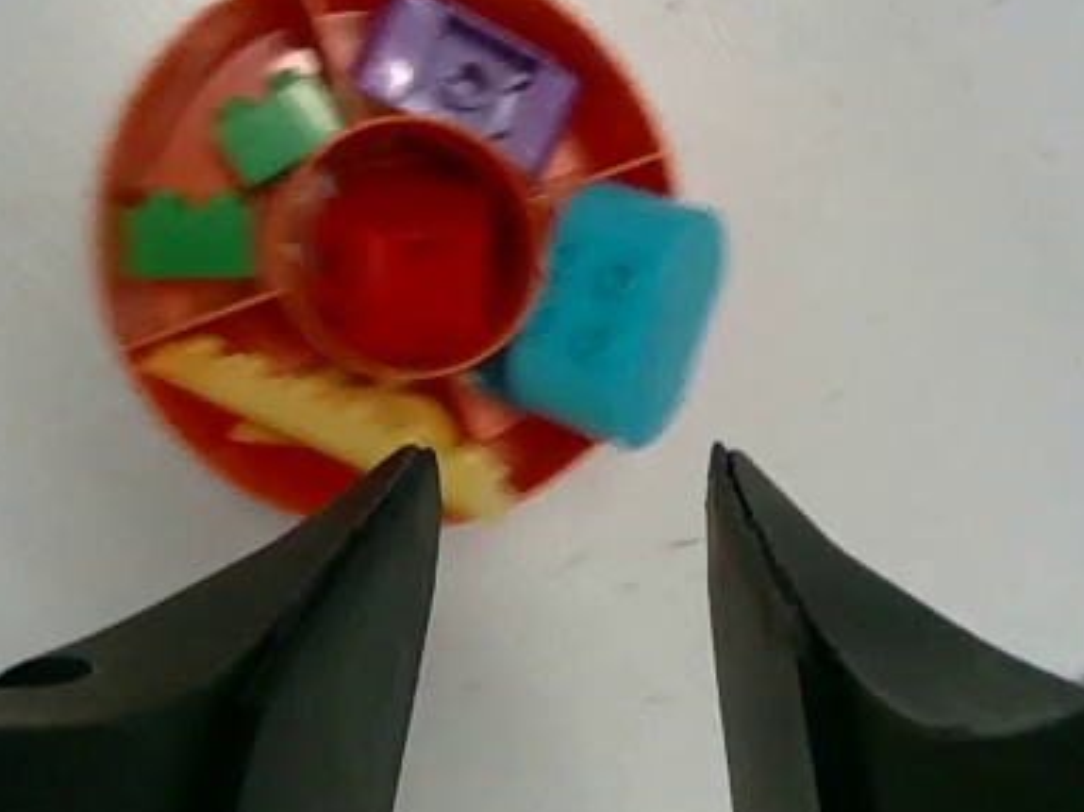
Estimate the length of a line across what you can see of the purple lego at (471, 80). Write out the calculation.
True span ≈ 5.8 cm
Edge pixels: (370, 29), (562, 126)
Apparent span = √((562 - 370)² + (126 - 29)²) = 215 px
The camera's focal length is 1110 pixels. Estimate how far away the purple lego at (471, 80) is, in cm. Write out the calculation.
Distance = focal length · true span / apparent span = 1110 · 5.8 / 215 = 29.9 cm
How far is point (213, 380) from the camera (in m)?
0.28
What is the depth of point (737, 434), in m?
0.41
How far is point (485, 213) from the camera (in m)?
0.28
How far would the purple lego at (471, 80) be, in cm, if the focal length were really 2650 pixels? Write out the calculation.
Distance = focal length · true span / apparent span = 2650 · 5.8 / 215 = 71.5 cm
